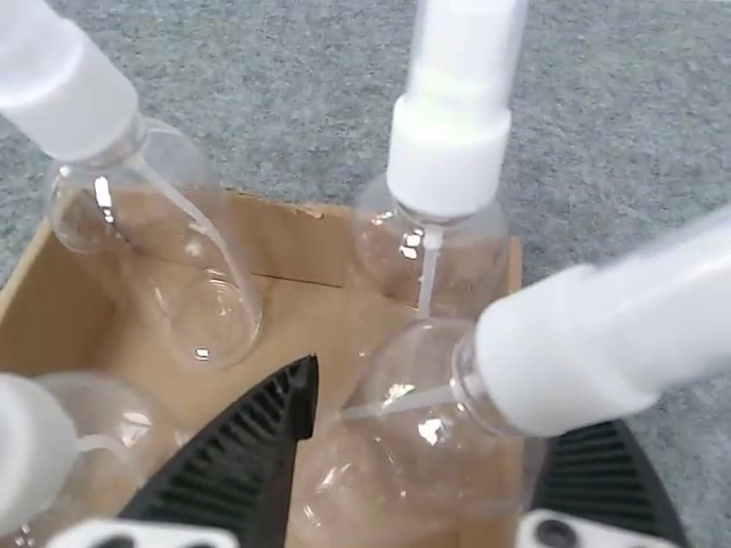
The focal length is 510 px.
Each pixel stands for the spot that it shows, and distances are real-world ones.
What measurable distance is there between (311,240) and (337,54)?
0.602 feet

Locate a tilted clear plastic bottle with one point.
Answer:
(377,481)

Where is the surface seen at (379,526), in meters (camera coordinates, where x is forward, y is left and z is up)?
(0.176, -0.001, -0.085)

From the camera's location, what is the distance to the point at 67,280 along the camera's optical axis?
0.18 meters

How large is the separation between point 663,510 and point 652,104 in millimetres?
318

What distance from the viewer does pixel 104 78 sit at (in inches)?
4.18

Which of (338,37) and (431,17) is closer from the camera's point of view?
(431,17)

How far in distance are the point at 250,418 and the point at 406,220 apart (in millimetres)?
58

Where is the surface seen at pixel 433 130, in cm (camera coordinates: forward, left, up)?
(10.0, -1.1, 2.8)

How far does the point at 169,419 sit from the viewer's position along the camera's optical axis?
0.624 feet

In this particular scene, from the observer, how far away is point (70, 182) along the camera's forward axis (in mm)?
121

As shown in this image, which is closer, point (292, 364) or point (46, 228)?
point (292, 364)

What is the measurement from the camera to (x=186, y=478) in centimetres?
8.6

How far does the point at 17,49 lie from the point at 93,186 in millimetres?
37

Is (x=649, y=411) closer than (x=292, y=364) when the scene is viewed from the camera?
No

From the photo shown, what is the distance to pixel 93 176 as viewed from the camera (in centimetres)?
12.0

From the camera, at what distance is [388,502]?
17.8cm

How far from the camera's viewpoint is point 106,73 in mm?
107
